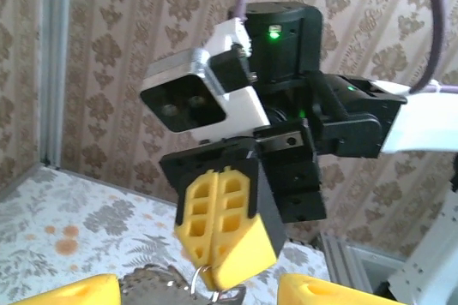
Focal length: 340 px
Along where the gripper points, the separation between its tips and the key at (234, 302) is six centimetres.
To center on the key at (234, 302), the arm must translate right.
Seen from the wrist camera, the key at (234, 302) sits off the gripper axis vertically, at eight centimetres down.
